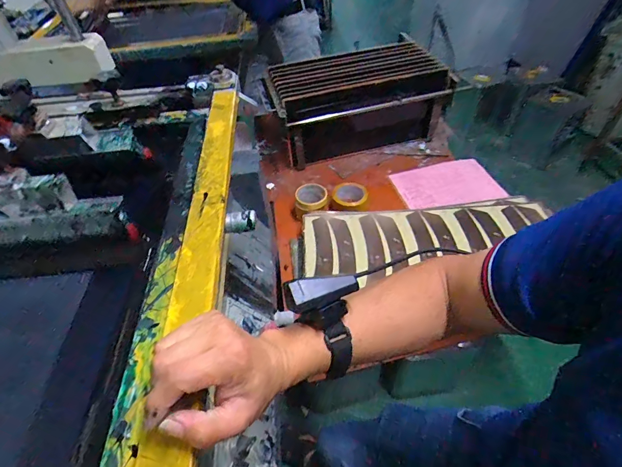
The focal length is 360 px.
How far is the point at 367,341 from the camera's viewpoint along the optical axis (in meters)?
0.362

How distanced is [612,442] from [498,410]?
14.3cm

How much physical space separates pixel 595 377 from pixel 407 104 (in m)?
0.869

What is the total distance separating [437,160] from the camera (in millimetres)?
1159

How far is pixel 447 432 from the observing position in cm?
60.7

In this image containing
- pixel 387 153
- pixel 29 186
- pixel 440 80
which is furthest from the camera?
pixel 387 153

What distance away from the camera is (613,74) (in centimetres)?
165.3

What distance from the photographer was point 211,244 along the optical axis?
15.67 inches

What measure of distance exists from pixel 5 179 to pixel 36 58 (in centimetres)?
39.2

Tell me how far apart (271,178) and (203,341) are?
0.937 m

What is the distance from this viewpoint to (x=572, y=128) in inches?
70.93

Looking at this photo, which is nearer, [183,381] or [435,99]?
[183,381]

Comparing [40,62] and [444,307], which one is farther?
[40,62]

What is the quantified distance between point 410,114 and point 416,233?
493 mm

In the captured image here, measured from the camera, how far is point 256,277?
28.21 inches

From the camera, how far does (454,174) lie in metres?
1.086

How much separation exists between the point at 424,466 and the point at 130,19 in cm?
228.3

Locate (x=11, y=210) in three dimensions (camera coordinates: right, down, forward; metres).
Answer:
(-0.342, -0.027, 0.414)

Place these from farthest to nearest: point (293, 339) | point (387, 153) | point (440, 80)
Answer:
point (387, 153), point (440, 80), point (293, 339)

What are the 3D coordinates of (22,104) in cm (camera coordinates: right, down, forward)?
(-34.3, -15.4, 43.1)

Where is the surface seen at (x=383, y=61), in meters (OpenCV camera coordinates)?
(0.211, -0.504, 1.060)

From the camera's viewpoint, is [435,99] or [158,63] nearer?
[435,99]

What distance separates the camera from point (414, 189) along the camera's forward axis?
1.076 metres
